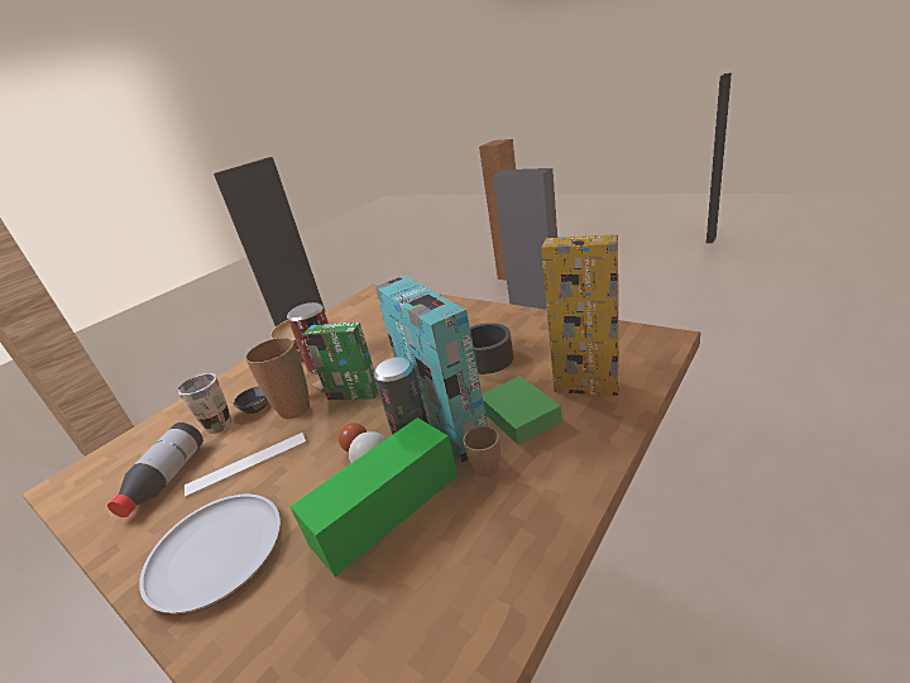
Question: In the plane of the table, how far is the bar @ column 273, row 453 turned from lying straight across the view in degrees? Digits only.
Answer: 29

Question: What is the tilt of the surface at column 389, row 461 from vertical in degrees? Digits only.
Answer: 90

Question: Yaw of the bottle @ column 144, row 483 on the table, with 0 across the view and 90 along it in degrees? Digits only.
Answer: 80

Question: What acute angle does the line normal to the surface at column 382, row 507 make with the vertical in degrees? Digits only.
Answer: 90

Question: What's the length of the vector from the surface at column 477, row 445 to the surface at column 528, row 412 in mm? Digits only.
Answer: 88

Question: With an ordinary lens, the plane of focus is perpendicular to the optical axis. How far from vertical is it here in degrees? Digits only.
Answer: 29

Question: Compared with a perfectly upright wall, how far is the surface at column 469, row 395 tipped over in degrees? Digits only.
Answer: 0

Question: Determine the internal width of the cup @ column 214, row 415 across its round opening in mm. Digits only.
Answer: 53

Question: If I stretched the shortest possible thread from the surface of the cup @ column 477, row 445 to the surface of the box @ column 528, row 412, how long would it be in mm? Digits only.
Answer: 34

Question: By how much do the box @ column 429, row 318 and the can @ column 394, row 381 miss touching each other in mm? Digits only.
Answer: 6

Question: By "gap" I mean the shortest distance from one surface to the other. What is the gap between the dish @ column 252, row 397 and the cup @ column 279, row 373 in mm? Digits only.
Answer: 21

